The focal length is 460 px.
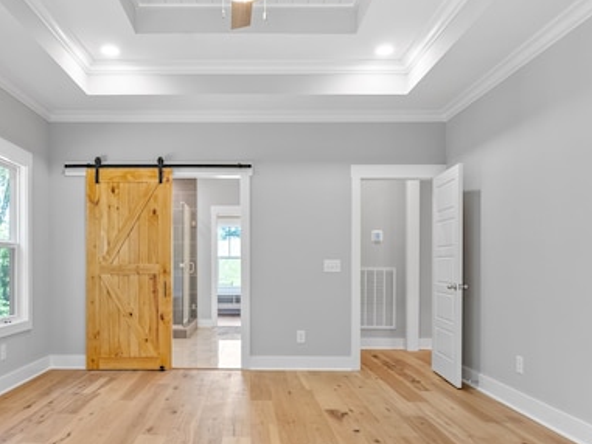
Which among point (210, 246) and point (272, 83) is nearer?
point (272, 83)

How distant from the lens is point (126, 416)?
3.09m

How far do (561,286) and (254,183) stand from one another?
9.23 ft

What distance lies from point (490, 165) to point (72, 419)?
384cm

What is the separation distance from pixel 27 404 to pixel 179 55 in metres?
3.10

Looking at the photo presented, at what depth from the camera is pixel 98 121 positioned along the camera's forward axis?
469 centimetres

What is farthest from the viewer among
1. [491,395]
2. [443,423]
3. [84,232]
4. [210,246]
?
[210,246]

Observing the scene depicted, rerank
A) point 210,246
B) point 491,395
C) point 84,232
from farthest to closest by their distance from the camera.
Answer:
point 210,246 → point 84,232 → point 491,395

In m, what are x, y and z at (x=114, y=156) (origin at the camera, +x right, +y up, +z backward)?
(-1.88, 0.68, -4.67)

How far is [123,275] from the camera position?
4.57 m

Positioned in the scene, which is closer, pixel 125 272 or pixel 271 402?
pixel 271 402

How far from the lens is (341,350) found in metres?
4.73

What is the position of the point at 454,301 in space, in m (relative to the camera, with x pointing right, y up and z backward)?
(1.39, -0.72, -4.25)

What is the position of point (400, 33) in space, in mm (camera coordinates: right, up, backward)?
(779, 1440, -3817)

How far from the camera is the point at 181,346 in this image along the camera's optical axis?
6.01m

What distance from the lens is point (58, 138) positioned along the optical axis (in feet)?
15.2

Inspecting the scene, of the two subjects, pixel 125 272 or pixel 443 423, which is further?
pixel 125 272

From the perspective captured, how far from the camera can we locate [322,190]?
4870mm

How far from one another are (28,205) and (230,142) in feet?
6.75

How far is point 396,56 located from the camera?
4.27 metres

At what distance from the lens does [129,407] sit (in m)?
3.30

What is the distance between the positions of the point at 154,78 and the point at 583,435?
13.6 ft

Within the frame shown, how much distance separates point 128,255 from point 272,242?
1.49 metres
